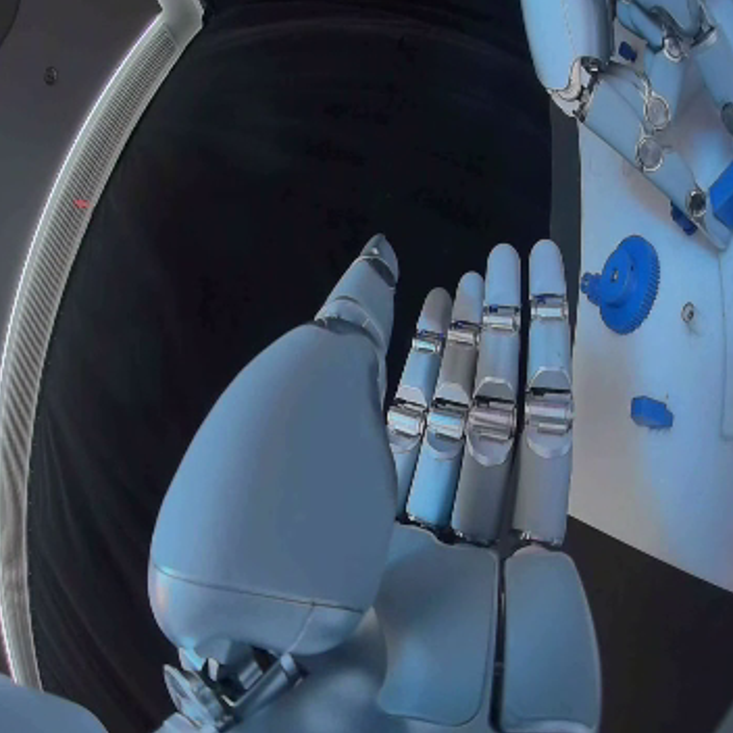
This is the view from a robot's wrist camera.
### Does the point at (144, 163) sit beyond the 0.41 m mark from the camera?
Yes.

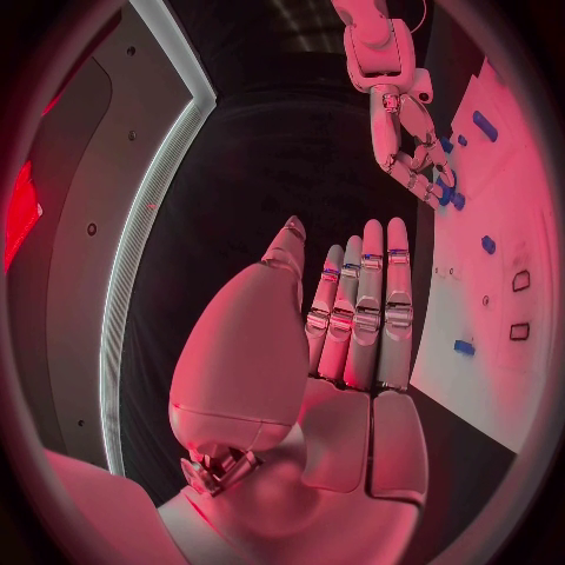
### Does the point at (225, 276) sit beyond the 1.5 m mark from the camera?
No.

